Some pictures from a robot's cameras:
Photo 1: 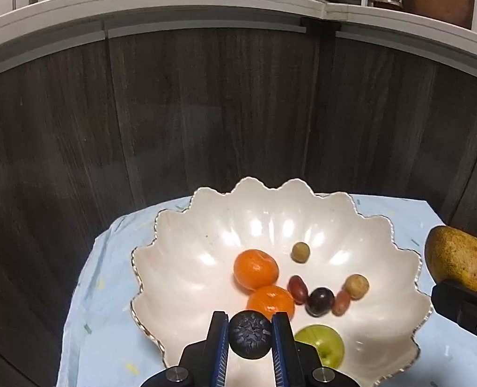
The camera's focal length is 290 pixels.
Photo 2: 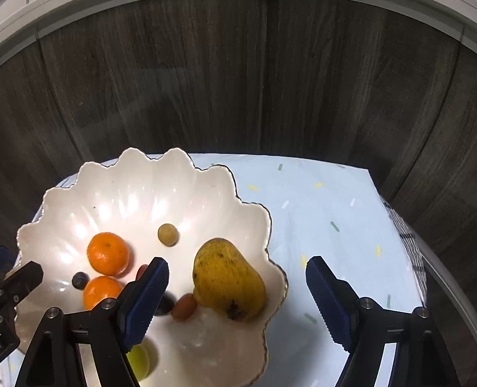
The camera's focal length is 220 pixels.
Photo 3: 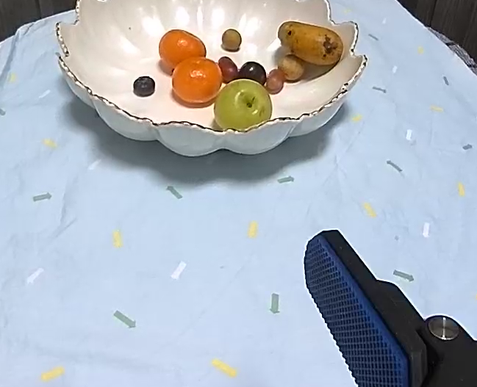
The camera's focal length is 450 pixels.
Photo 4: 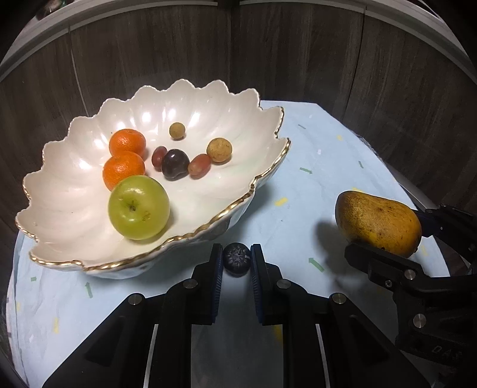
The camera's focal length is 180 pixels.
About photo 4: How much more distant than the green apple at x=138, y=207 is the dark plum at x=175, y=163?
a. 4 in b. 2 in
b
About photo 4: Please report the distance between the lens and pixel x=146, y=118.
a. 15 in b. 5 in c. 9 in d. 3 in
c
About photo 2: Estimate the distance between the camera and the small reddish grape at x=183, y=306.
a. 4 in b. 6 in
b
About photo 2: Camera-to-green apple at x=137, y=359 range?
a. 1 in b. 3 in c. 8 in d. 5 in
d
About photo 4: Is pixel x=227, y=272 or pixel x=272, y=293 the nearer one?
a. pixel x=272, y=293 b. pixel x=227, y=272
a
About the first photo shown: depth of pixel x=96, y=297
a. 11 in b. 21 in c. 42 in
a
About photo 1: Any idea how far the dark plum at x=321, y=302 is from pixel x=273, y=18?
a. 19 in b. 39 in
a
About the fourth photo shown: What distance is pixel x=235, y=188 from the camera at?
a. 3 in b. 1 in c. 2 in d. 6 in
d
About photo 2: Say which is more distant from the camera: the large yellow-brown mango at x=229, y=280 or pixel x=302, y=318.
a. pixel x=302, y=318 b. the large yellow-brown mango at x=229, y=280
a
